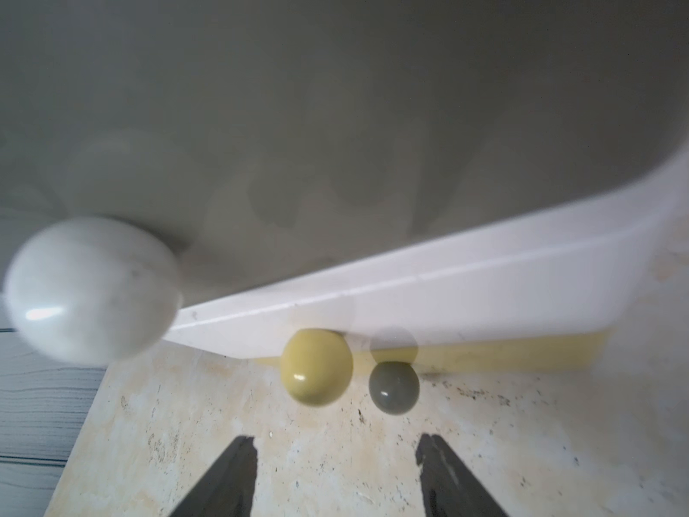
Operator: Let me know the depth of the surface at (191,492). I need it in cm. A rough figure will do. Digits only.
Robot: 6
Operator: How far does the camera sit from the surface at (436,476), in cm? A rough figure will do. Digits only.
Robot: 7
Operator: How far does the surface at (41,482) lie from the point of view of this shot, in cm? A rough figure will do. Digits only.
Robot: 45
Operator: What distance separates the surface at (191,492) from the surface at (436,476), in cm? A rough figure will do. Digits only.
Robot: 6
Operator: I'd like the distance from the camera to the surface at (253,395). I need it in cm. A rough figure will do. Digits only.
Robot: 26
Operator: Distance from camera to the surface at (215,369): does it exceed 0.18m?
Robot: yep
